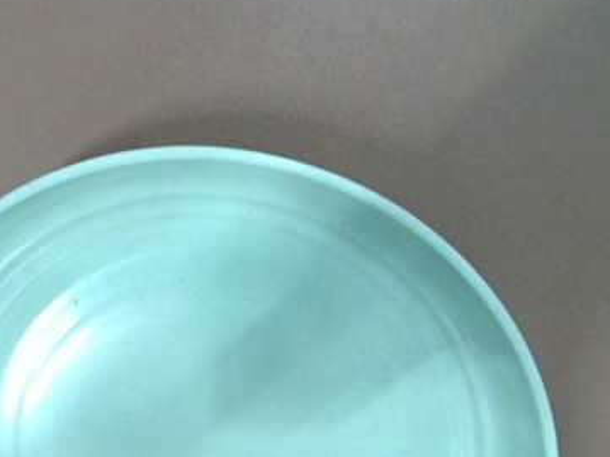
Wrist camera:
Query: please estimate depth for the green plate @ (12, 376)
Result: roughly 7.1 in
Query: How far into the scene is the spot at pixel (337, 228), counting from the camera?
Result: roughly 7.1 in
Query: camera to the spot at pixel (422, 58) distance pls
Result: roughly 7.4 in
